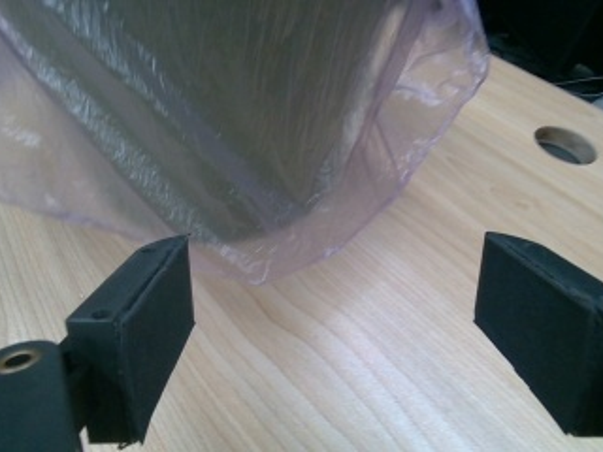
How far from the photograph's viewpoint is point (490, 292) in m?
0.093

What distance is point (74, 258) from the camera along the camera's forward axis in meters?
0.220

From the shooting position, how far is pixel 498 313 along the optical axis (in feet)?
0.297

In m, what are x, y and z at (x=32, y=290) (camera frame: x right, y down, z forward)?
(-0.136, 0.033, 0.205)

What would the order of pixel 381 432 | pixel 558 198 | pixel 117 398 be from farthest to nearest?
pixel 558 198
pixel 381 432
pixel 117 398

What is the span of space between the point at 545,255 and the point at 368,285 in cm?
14.7

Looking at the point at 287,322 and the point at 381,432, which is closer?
the point at 381,432

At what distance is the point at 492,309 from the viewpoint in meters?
0.093

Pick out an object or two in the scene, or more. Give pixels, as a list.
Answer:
- translucent purple plastic bag (351, 170)

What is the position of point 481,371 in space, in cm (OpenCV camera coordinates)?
(8.8, 7.2, 20.1)

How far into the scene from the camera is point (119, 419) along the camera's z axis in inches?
2.61

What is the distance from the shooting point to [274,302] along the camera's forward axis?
0.705ft

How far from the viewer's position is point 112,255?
224 mm

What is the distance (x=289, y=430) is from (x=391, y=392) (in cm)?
5.0

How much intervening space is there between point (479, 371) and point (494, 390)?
1.0cm

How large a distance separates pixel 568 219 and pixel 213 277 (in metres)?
0.238

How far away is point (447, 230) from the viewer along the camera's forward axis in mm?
261

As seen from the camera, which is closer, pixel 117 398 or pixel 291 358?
pixel 117 398
